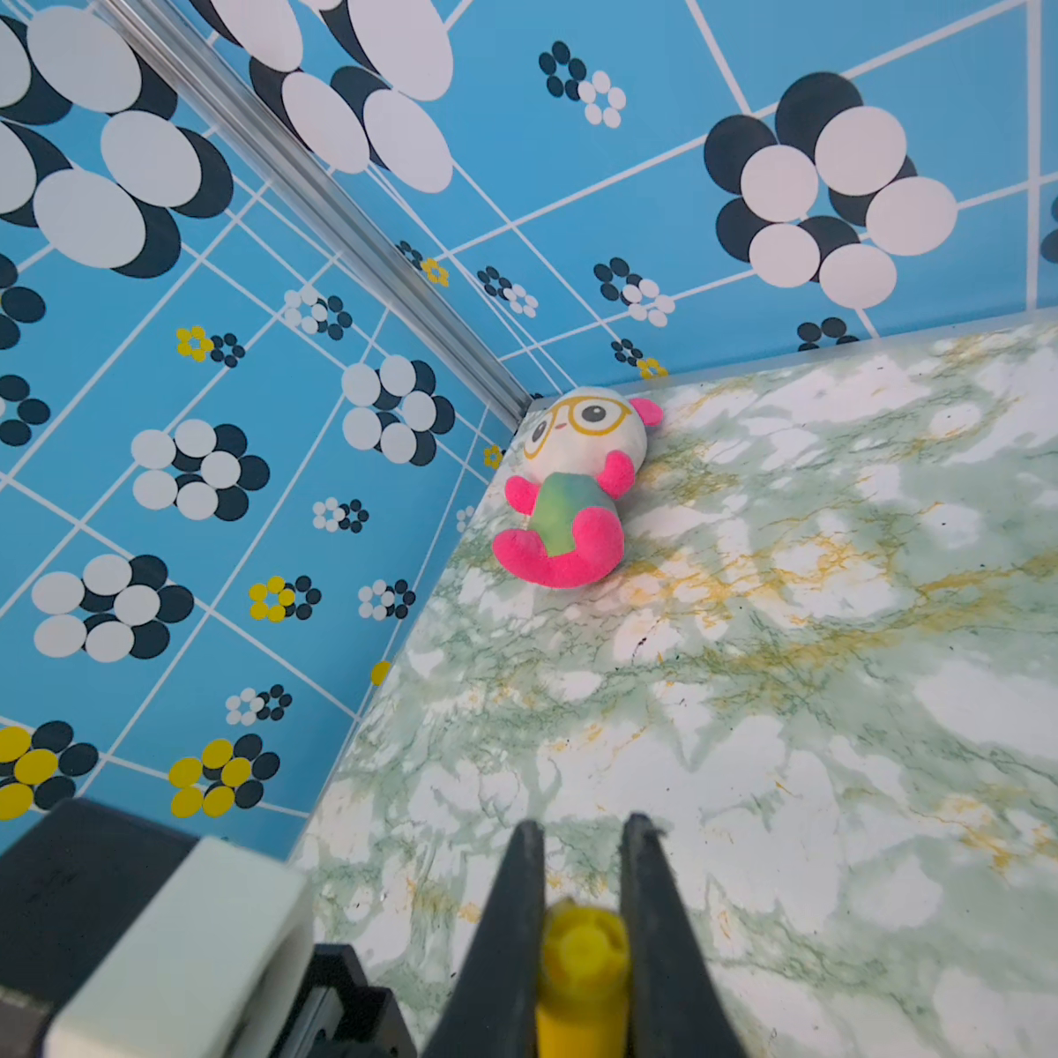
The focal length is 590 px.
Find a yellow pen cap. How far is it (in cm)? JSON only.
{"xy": [579, 982], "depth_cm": 6.2}
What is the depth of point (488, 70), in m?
0.451
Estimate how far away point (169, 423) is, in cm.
56.9
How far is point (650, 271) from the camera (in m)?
0.548
